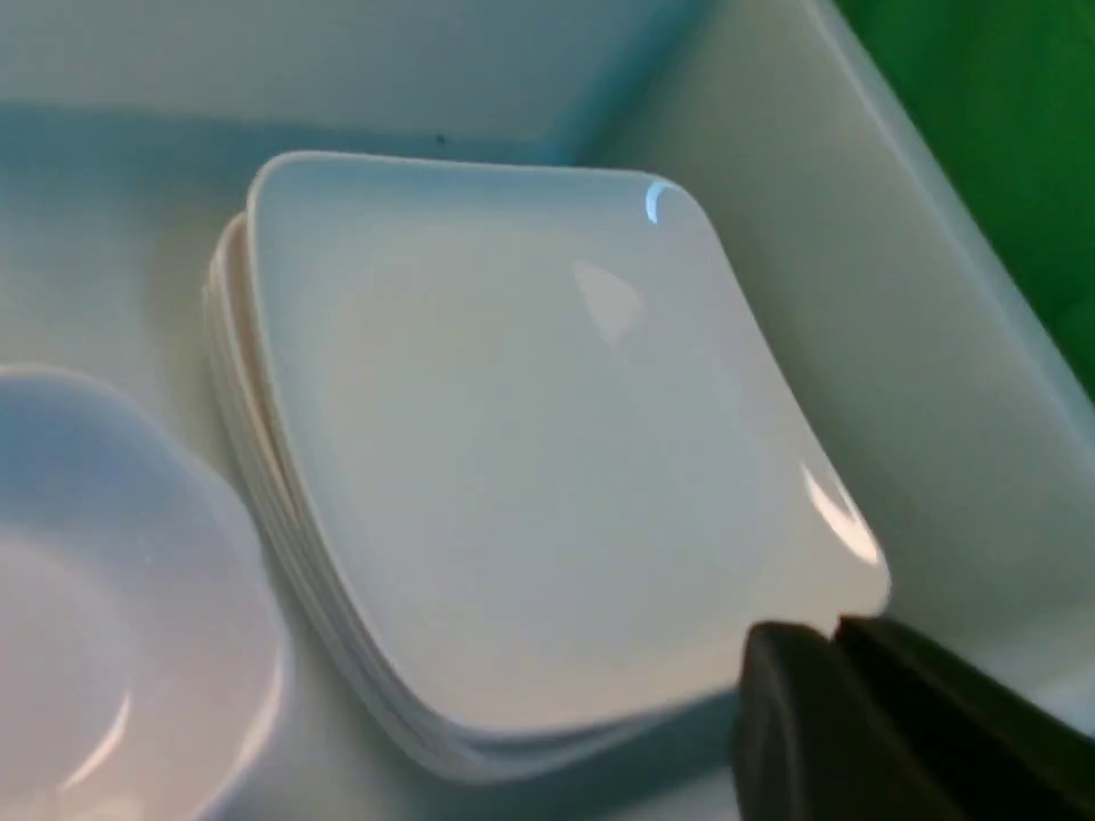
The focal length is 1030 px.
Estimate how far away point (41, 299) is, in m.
0.368
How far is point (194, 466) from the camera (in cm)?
25.8
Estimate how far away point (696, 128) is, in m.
0.493
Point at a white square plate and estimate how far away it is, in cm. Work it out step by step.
Position in the image: (533, 457)
Endpoints: (373, 157), (665, 715)
Size in pixels = √((665 − 373)² + (715 − 157)²) = 630 px
Physical size ≈ 22.4 cm
Distance from the camera = focal length × physical size ÷ size in pixels = 1030 × 22.4 ÷ 630 = 36.6 cm
